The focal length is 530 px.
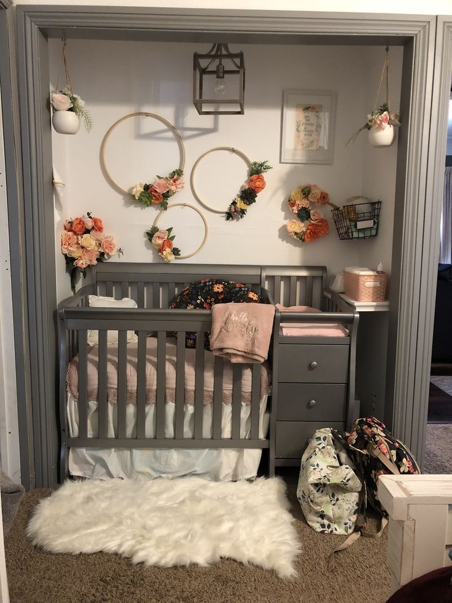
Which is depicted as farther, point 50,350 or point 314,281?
point 314,281

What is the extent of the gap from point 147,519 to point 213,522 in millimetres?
265

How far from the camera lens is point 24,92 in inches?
85.5

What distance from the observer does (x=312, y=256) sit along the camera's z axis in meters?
3.27

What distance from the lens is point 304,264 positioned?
10.8 feet

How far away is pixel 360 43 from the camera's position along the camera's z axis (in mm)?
2279

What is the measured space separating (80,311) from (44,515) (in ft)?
2.82

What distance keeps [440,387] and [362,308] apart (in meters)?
1.91

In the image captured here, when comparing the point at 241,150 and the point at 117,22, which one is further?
the point at 241,150

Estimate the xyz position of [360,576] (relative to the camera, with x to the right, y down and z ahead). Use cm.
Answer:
(48, 97, 187)

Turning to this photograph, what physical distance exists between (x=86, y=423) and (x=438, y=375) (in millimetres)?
3108

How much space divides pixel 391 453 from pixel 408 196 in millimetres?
1094

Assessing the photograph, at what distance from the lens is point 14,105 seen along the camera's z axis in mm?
2170

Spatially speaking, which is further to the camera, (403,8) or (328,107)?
(328,107)

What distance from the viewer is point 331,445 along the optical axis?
2.29 meters

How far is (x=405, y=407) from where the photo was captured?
7.85 ft

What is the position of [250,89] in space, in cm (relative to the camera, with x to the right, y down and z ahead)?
(14, -125, 311)

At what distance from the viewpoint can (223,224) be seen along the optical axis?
3230 mm

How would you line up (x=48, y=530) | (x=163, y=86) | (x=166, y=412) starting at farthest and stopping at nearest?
(x=163, y=86) > (x=166, y=412) > (x=48, y=530)

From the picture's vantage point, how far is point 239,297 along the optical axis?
2.84m

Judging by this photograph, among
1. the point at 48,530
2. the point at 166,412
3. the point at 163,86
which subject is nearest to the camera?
the point at 48,530

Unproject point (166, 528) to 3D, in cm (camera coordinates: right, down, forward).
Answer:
(-23, 89, 206)

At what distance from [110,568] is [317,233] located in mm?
2110
